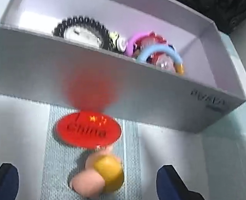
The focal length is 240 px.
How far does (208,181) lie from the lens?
7.62 inches

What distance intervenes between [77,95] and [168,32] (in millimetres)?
128

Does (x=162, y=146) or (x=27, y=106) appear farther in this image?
(x=162, y=146)

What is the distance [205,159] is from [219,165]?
0.065ft

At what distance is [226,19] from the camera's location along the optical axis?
18.33 inches

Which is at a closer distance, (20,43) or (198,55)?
(20,43)

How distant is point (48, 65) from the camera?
12.7 cm

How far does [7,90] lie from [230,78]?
0.178 meters

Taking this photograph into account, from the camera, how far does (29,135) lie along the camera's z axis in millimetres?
143

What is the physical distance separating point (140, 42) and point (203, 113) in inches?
3.47

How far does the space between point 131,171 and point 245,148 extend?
0.521ft

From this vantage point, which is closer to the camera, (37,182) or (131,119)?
(37,182)

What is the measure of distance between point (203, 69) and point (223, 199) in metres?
0.125

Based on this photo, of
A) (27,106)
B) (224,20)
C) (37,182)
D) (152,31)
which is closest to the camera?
(37,182)

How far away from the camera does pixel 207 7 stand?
0.474m

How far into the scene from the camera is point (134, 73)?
0.449 ft

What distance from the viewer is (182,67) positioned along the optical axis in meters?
0.208

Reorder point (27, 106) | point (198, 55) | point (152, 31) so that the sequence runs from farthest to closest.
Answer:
point (198, 55) > point (152, 31) > point (27, 106)

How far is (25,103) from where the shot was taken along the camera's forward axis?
0.500 ft

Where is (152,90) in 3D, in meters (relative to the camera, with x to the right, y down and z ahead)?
(0.019, -0.006, 0.153)

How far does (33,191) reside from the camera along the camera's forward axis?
0.126 meters

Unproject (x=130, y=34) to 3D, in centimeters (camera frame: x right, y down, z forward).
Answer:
(0.9, -6.5, 23.0)

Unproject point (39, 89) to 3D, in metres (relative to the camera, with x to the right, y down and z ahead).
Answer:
(-0.053, -0.007, 0.145)
